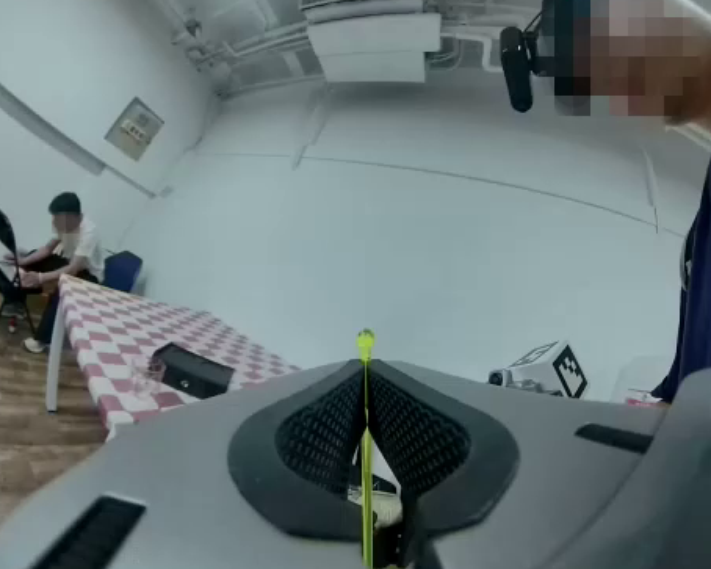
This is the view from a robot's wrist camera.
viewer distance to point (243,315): 1.537 m.
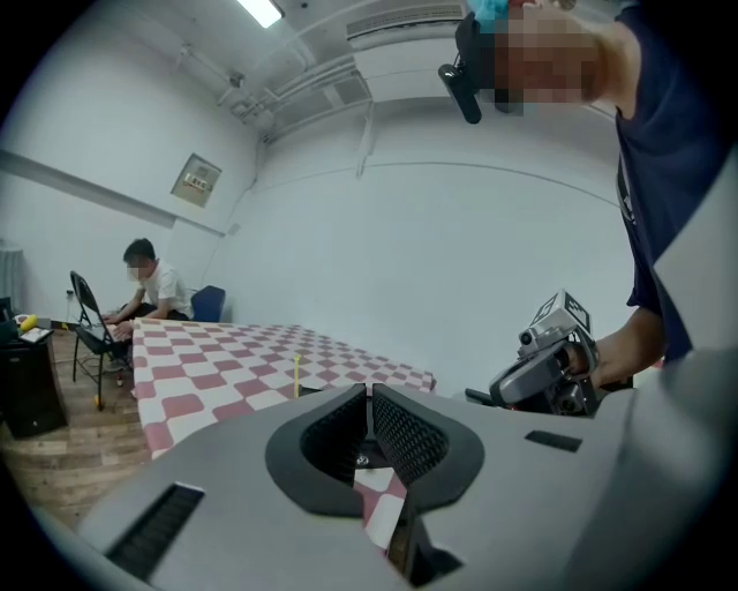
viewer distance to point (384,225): 1.122 m.
